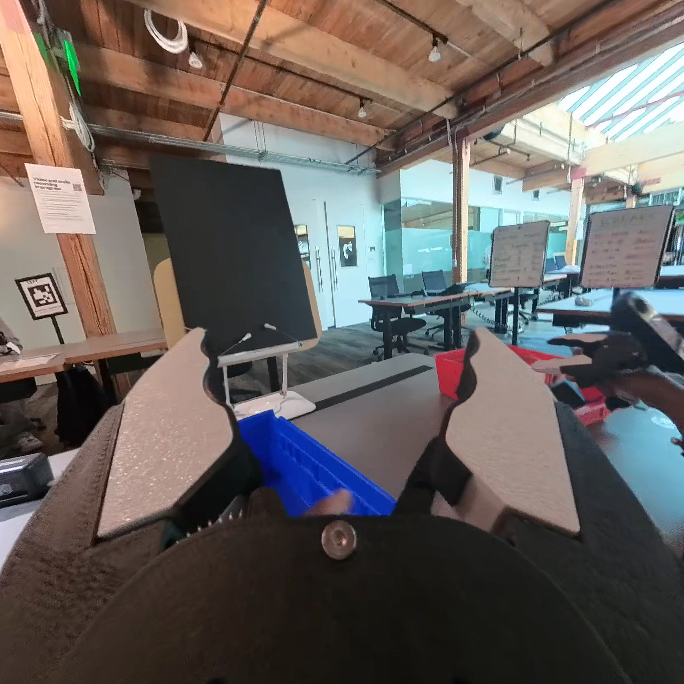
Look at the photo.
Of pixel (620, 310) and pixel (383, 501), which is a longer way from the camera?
pixel (620, 310)

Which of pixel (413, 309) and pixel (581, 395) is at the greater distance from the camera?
pixel (413, 309)

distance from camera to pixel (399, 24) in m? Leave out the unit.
2.9

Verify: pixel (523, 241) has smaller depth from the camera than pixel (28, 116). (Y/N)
Y

